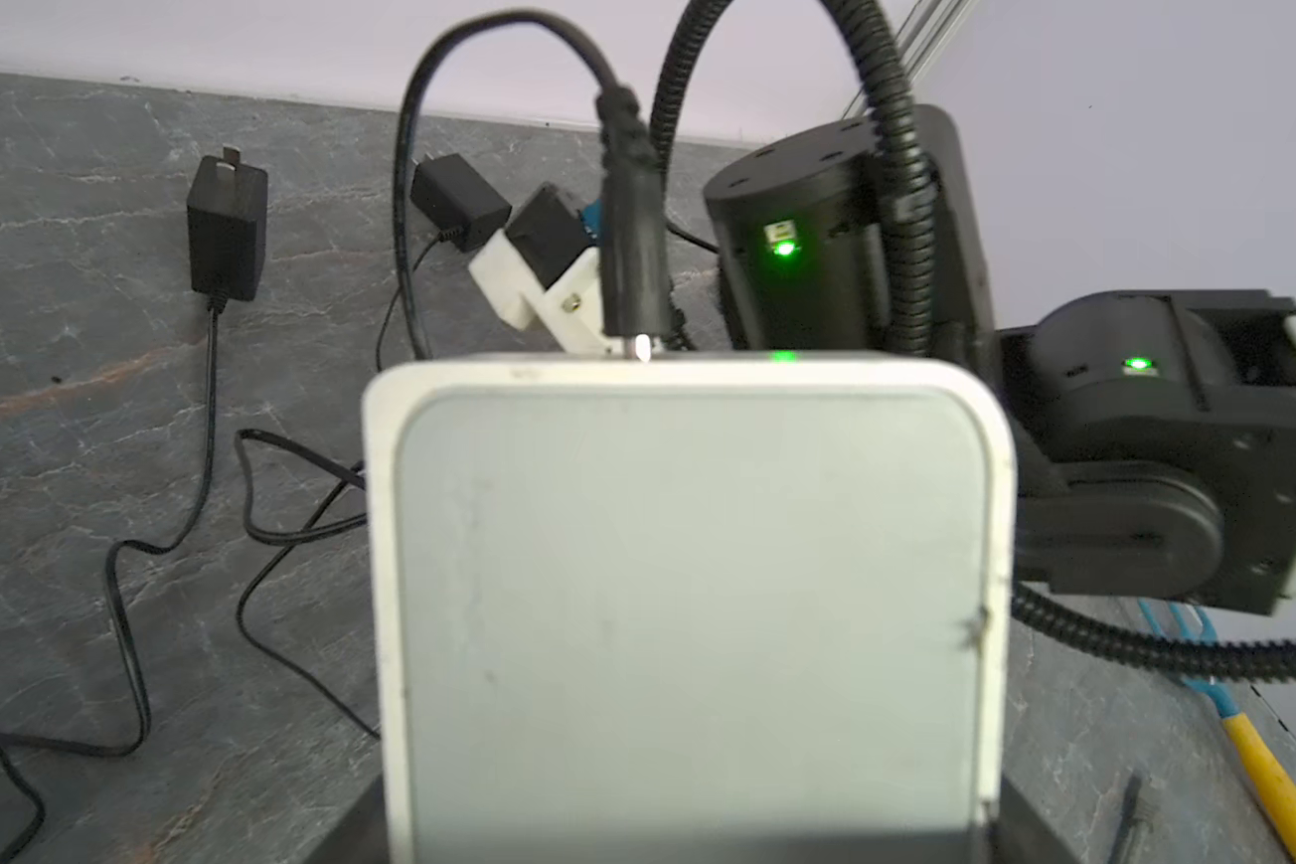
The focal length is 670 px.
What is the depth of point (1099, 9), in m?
0.618
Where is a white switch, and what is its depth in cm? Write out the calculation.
Position in the image: (687, 598)
Endpoints: (379, 685), (1006, 685)
Apparent size = 1006 - 379 = 627 px
Physical size ≈ 6.0 cm
Distance from the camera = focal length · physical size / apparent size = 670 · 6.0 / 627 = 6.4 cm
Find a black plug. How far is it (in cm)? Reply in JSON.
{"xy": [627, 250], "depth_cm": 7.6}
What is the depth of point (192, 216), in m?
0.286
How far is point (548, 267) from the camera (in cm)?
24.7
